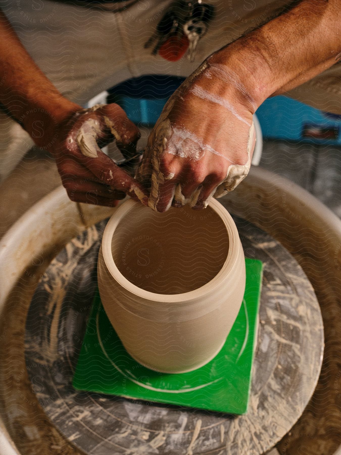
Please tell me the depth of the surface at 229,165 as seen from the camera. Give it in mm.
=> 406 mm.
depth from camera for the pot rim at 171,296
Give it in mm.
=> 405 mm.
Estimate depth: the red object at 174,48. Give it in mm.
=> 561 mm.
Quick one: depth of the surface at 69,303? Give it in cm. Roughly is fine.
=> 56 cm.
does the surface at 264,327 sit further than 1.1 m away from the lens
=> No.
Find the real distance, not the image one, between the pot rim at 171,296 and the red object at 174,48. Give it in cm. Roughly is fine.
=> 31 cm.
